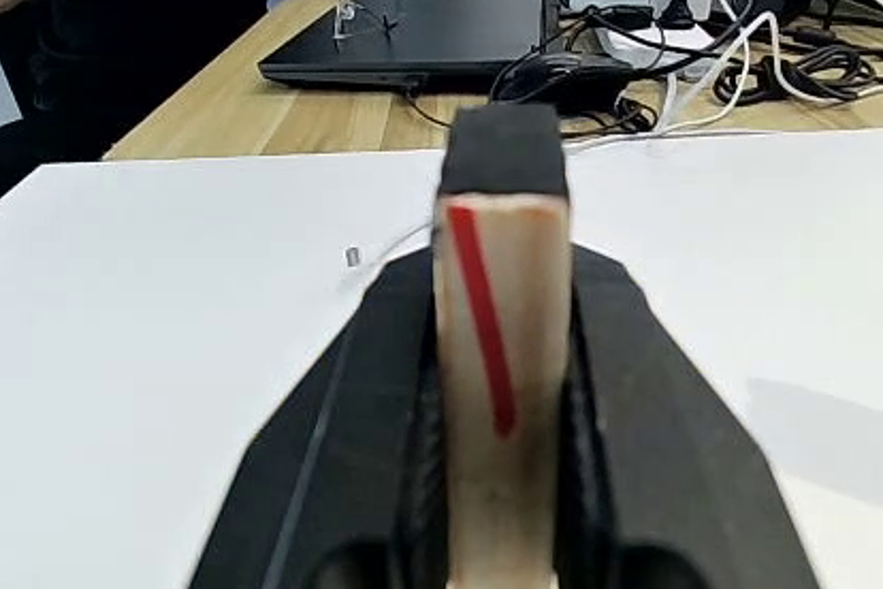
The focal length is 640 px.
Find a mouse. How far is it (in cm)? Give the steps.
Location: (583, 84)
Endpoints: (498, 83), (628, 83)
Span in pixels = 628 − 498 = 130 px
True span ≈ 10.0 cm
Depth = focal length × true span / span in pixels = 640 × 10.0 / 130 = 49.2 cm
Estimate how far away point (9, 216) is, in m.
0.355
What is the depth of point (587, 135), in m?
0.446
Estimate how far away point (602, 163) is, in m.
0.402
